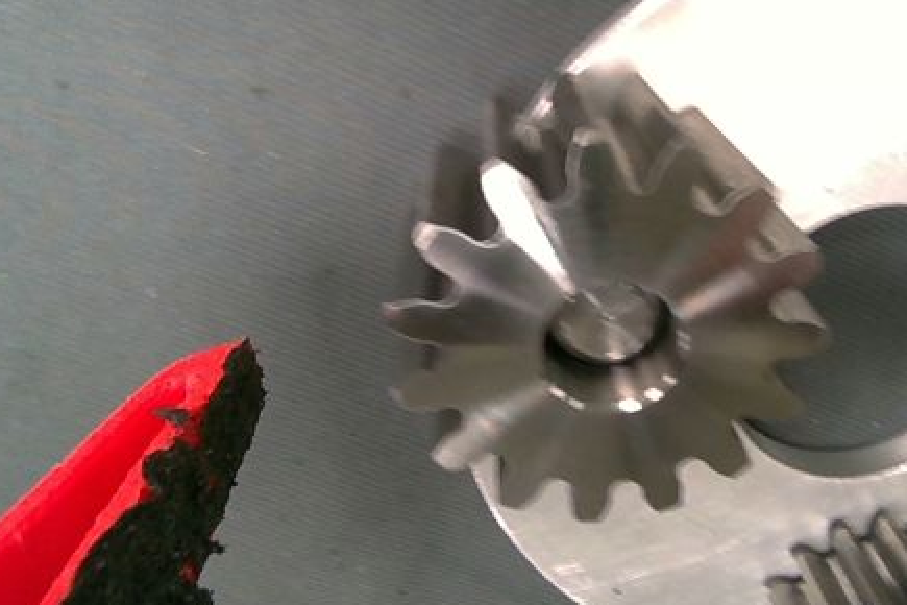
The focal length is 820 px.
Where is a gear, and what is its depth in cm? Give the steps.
Location: (628, 311)
Edges: (498, 471), (728, 148)
Apparent span = sqrt((728 - 498)**2 + (471 - 148)**2) = 397 px
Physical span ~ 4.9 cm
Depth = focal length * physical span / apparent span = 820 * 4.9 / 397 = 10.1 cm
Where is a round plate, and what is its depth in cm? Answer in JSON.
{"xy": [887, 59], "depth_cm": 12.3}
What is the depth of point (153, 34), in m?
0.116
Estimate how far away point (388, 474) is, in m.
0.144
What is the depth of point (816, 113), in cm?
12.4
